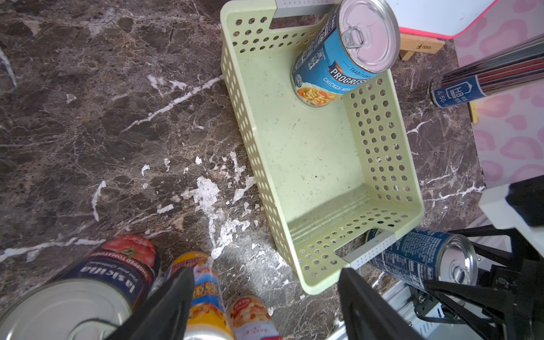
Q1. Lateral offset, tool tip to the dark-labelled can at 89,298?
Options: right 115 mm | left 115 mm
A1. left 115 mm

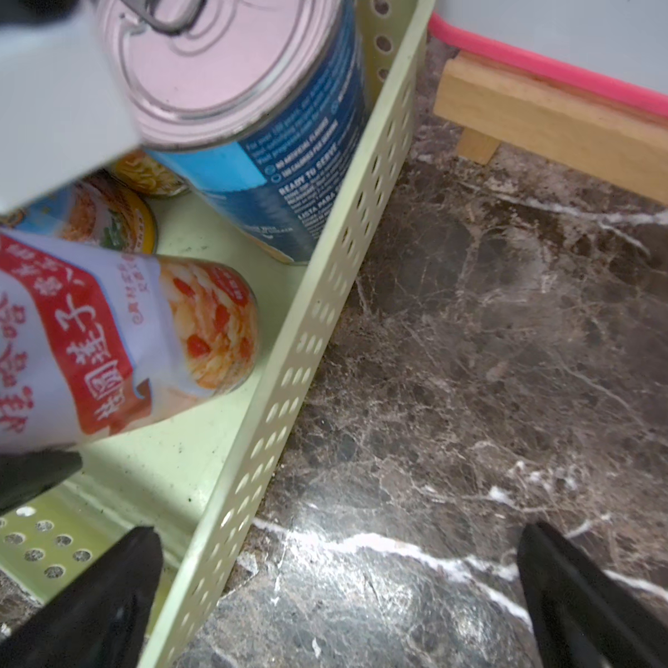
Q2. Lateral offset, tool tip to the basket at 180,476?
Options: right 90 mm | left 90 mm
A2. left 90 mm

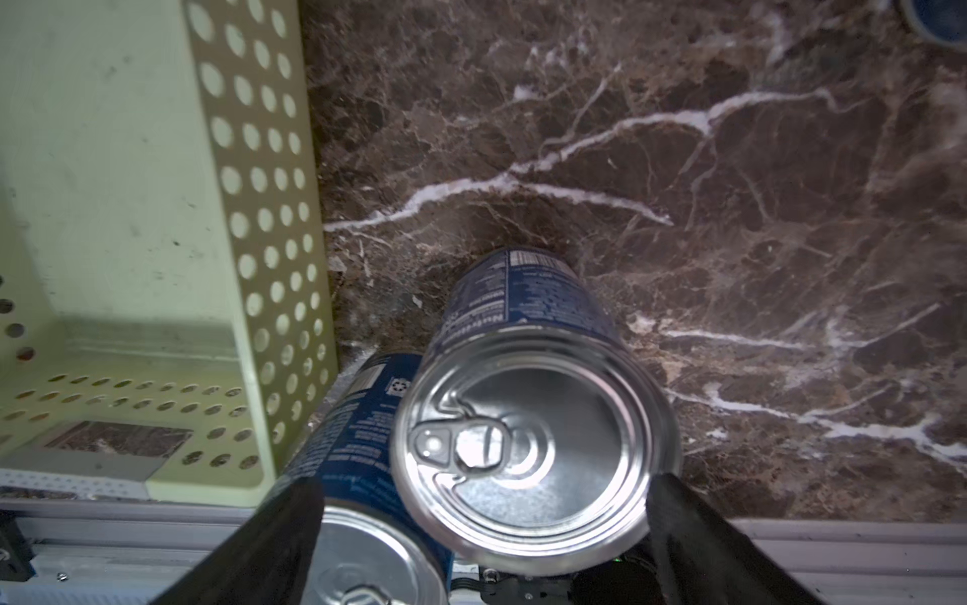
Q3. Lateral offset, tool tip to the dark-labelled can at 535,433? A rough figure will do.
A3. right 15 mm

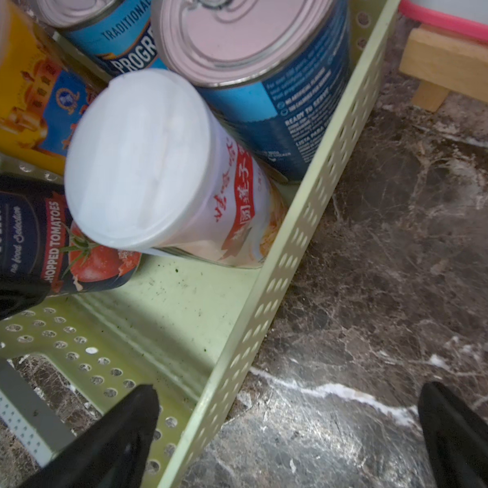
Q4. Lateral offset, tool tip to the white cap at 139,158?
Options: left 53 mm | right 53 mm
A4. left 53 mm

